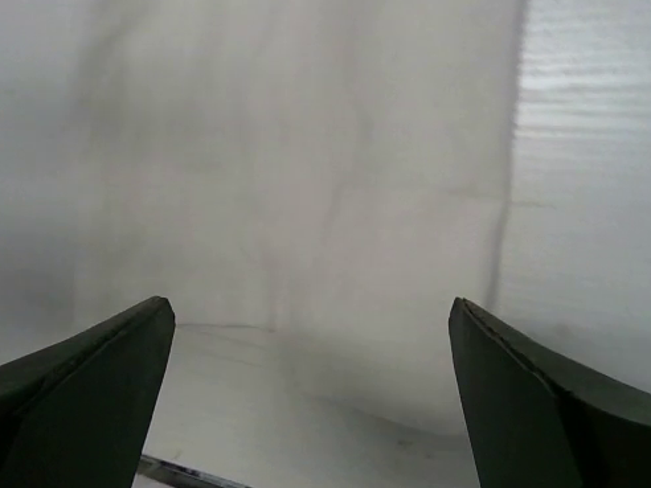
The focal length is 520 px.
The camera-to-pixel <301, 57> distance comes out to 23.7 cm.
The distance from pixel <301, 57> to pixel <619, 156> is 13.9 cm.
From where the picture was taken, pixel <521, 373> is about 9.5 cm away.
